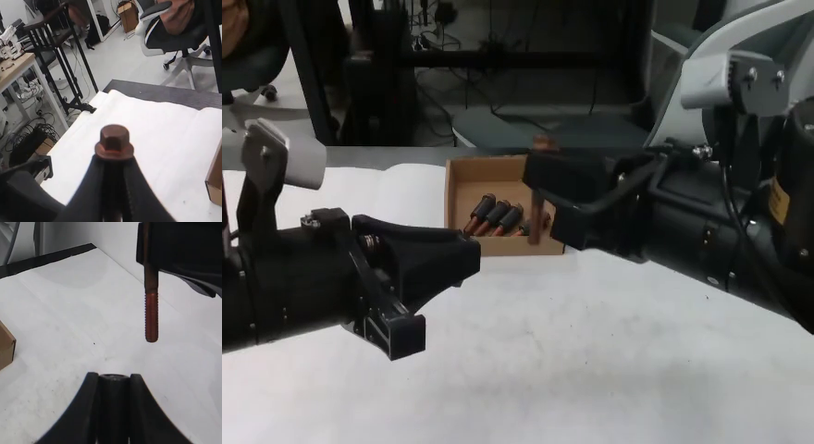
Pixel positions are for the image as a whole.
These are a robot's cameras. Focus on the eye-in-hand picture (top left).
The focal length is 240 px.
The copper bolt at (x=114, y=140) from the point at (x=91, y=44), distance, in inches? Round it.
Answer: Around 141 in, point to point.
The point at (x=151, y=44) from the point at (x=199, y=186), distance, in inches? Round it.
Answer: Around 51 in, point to point.
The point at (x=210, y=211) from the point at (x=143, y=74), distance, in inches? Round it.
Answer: Around 78 in, point to point.
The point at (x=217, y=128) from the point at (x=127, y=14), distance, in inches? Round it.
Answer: Around 120 in, point to point.
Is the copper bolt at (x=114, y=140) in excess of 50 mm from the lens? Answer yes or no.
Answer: yes
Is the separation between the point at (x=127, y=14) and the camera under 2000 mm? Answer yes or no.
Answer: no
